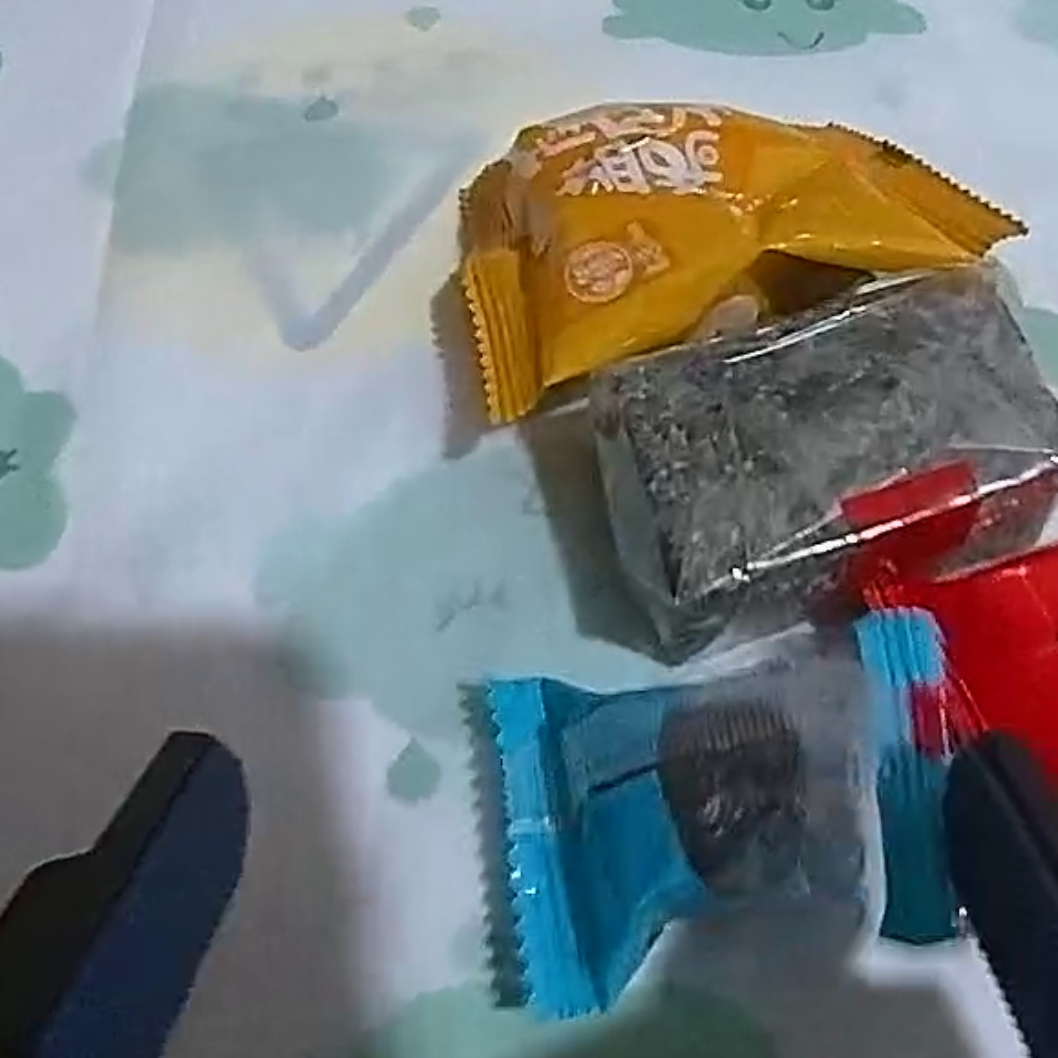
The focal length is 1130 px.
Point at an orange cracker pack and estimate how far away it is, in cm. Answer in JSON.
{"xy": [640, 227], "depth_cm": 15.4}
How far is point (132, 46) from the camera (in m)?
0.227
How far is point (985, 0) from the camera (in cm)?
23.3
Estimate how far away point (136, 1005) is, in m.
0.078
